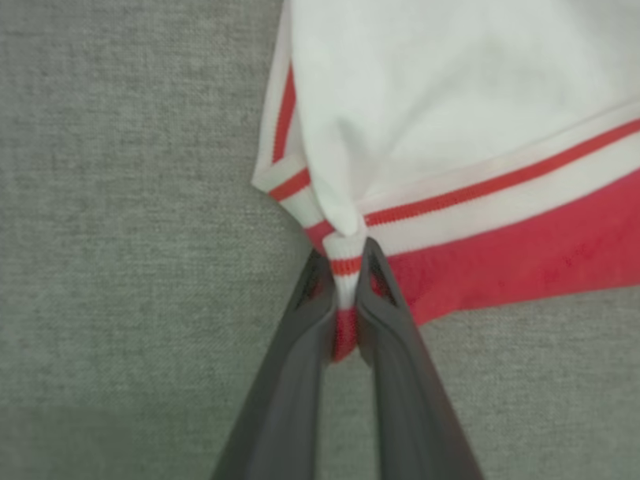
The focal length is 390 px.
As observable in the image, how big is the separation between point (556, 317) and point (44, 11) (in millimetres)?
156

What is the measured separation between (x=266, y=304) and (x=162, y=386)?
3.5 centimetres

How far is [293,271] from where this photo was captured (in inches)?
3.98

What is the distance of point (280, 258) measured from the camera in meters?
0.100

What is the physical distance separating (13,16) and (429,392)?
4.83 inches

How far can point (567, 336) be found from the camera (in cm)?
11.1

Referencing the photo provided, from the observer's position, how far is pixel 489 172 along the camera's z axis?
0.338ft

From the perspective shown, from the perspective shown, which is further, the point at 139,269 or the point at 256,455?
the point at 139,269

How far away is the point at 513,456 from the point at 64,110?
0.157 m

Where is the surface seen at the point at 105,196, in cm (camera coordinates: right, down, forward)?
(-5.3, -1.1, 9.5)

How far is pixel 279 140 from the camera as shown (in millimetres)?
96

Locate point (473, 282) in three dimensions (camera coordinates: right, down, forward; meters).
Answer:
(0.042, 0.012, 0.105)

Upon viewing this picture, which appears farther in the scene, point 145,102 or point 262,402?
point 145,102

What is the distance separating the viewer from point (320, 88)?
0.094m

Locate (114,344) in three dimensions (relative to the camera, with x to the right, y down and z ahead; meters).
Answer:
(-0.053, 0.027, 0.100)

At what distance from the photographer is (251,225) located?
9.8 cm

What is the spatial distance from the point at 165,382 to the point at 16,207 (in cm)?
5.7

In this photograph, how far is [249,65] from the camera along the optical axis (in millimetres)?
93

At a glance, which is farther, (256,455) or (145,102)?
(145,102)

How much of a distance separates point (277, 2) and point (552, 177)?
0.286ft

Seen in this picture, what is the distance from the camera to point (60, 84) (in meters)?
0.091
